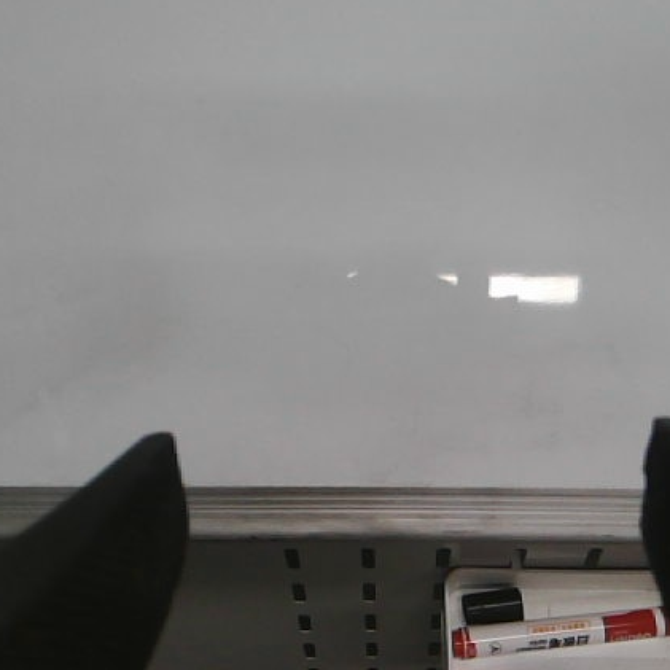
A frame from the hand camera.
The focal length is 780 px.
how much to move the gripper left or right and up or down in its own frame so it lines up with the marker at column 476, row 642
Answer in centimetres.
right by 3 cm and down by 24 cm
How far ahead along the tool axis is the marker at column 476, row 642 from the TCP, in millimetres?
roughly 206 mm
